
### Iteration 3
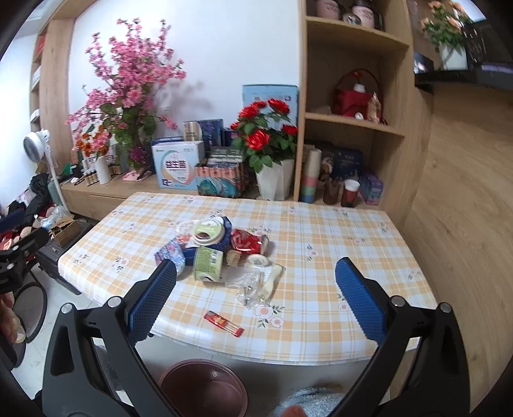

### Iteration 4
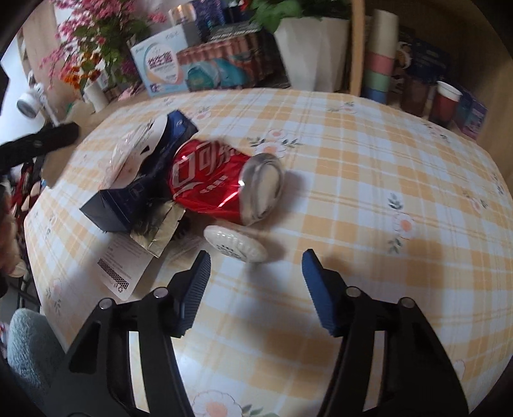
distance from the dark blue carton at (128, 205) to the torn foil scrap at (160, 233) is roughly 3.7 cm
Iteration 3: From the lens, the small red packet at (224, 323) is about 35.0 cm away.
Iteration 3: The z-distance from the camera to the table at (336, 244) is 56.8 cm.
